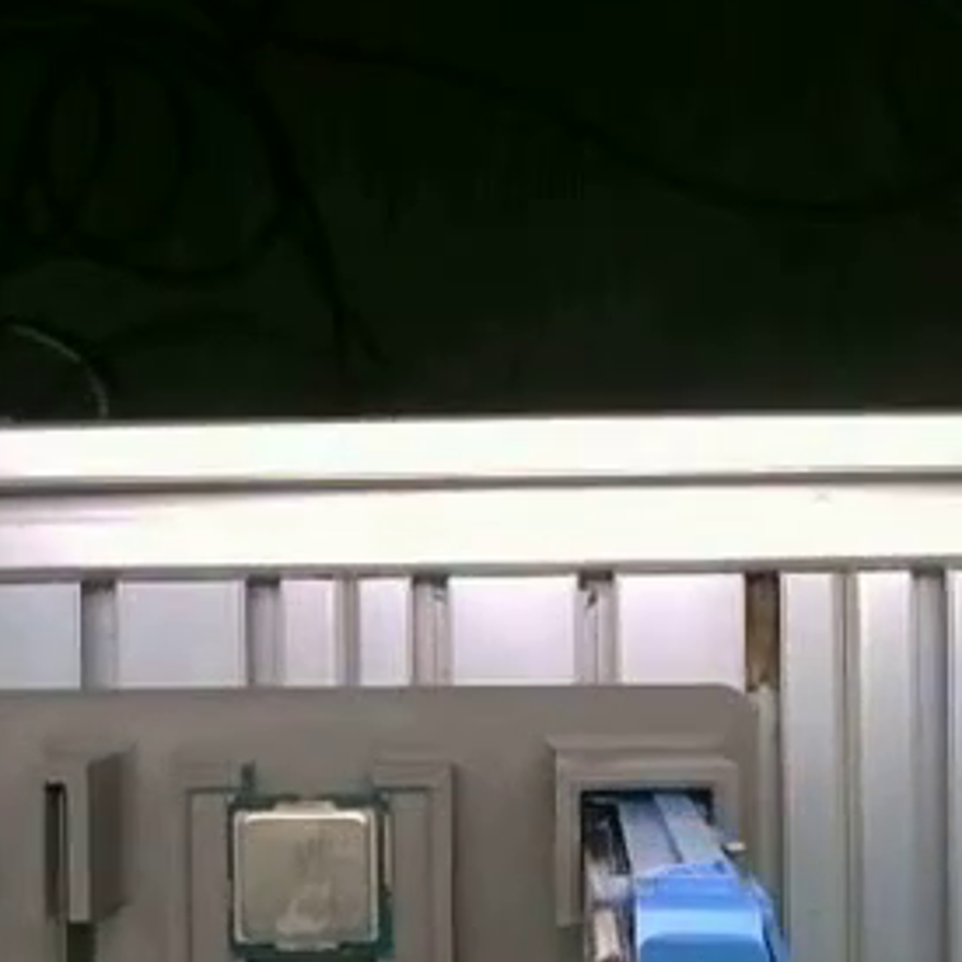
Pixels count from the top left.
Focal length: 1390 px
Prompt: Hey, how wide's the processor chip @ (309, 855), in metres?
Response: I'd put it at 0.033 metres.

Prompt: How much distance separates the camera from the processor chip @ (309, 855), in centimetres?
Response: Looks like 31.1 centimetres.

